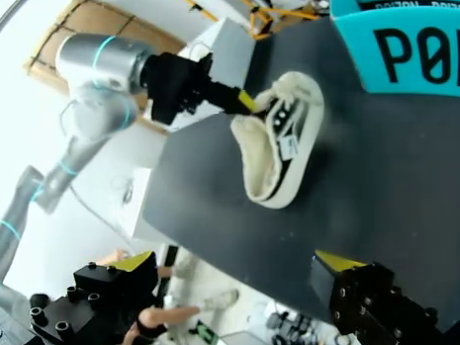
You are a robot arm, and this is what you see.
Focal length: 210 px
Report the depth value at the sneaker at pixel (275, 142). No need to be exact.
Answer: 289 mm.
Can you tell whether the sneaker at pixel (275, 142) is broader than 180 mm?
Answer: No.
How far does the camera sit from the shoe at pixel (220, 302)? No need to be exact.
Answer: 1185 mm.
